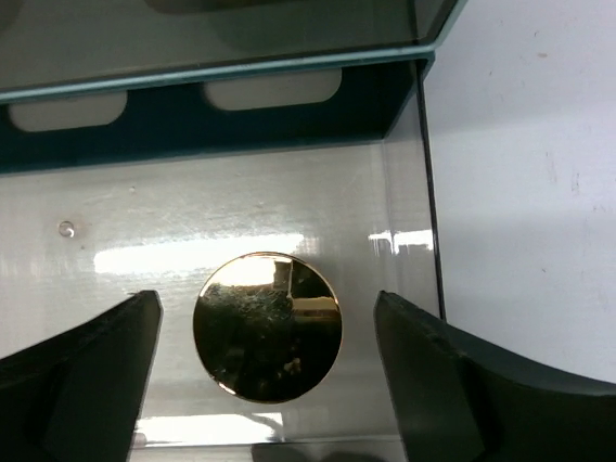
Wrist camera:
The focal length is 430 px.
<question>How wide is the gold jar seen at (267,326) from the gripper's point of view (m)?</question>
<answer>0.053</answer>
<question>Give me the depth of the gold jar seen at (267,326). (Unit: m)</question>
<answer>0.153</answer>
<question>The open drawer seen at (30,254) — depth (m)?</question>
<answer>0.222</answer>
